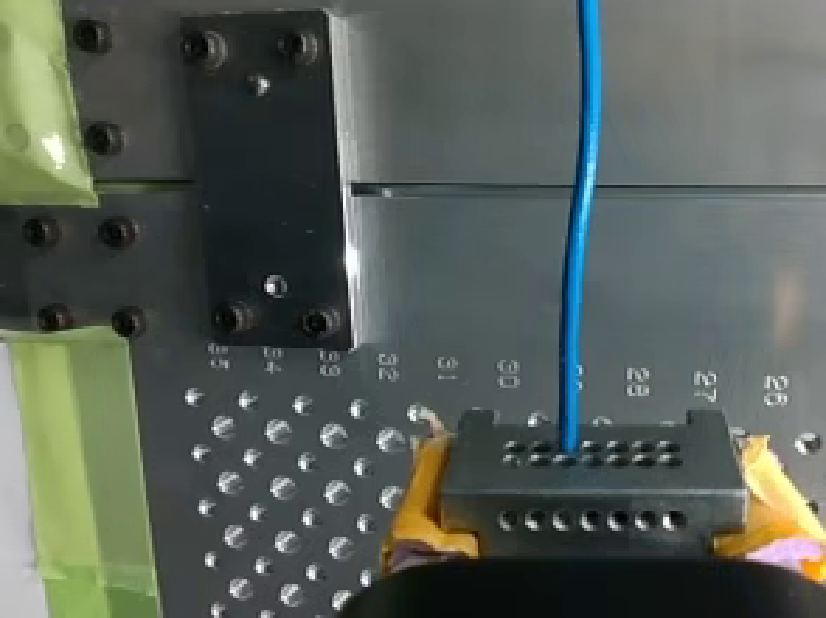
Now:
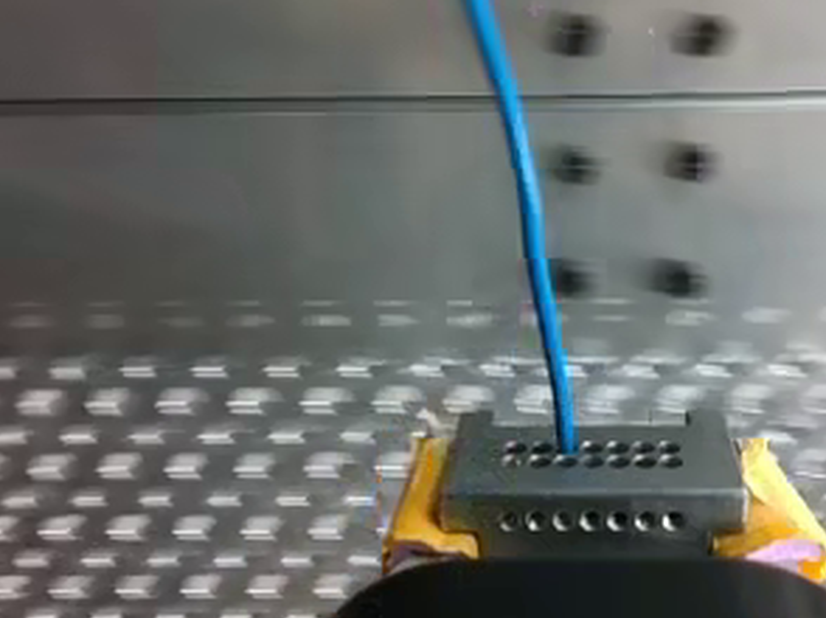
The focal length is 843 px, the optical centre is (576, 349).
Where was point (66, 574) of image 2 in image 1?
out of view
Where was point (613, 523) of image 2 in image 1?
moved
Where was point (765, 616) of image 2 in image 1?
on the gripper
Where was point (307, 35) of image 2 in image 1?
out of view
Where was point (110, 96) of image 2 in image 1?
out of view
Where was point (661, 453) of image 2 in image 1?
on the gripper
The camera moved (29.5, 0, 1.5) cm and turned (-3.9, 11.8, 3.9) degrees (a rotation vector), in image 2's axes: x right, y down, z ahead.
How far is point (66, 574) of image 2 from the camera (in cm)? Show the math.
Same point in image 1: out of view, so can't triangulate
Depth ≈ 25.5 cm
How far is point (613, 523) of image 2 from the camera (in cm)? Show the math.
Same point in image 1: it moved, so can't triangulate
Depth ≈ 11.2 cm
